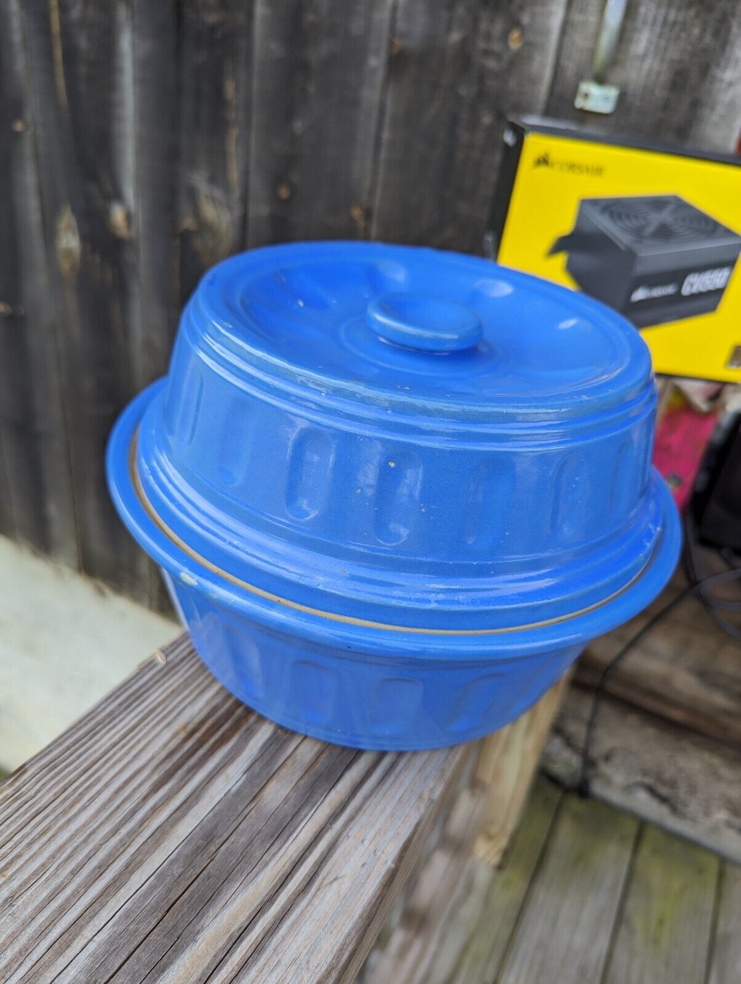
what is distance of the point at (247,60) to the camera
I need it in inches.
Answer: 23.6 inches
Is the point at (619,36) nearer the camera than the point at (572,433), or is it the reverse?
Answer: the point at (572,433)
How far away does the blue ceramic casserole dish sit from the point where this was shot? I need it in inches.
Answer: 14.7 inches
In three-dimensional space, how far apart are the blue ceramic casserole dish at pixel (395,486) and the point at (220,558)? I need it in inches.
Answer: 3.0 inches
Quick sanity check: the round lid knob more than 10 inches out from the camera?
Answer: yep
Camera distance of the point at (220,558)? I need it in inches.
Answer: 15.5 inches
